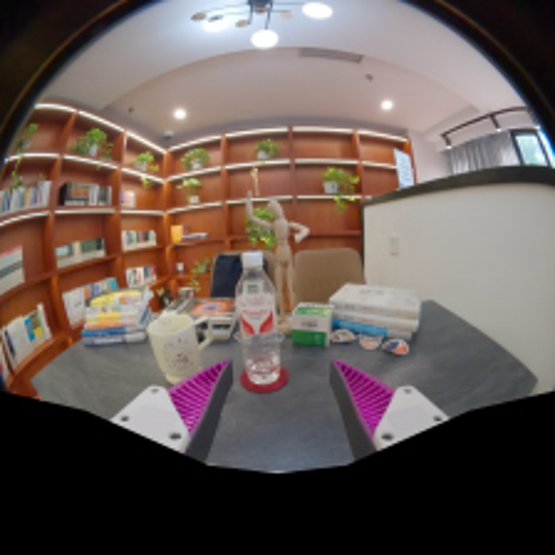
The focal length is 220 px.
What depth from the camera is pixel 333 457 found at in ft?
0.605

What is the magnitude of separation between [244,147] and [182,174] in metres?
0.821

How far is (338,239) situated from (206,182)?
1.742 meters

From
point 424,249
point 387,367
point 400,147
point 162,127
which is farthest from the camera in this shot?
point 400,147

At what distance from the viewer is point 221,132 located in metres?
2.104

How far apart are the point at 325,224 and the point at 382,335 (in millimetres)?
2134

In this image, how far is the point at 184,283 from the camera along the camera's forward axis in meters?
2.656

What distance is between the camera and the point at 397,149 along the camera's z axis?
7.045ft

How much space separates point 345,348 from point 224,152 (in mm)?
2468

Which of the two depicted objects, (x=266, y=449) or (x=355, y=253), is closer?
(x=266, y=449)

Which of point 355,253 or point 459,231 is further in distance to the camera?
point 355,253

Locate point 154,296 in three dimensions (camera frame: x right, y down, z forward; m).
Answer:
(-1.568, 0.245, 2.434)

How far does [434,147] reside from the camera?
6.035 ft

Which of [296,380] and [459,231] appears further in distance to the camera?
[459,231]

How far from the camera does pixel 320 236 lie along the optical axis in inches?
97.04

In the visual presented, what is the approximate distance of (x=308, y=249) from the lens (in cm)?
249.6

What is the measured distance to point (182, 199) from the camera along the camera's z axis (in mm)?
2487

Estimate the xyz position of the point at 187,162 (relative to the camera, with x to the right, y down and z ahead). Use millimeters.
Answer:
(-1106, -1390, 2197)

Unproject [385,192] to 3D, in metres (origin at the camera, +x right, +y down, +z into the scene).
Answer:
(1.306, -1.034, 2.269)

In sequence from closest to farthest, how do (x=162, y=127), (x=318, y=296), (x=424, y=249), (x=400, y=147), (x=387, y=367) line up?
(x=387, y=367)
(x=424, y=249)
(x=318, y=296)
(x=162, y=127)
(x=400, y=147)

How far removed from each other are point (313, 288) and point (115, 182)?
1972 millimetres

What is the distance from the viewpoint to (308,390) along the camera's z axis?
326 mm

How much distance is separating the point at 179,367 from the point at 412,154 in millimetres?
2941
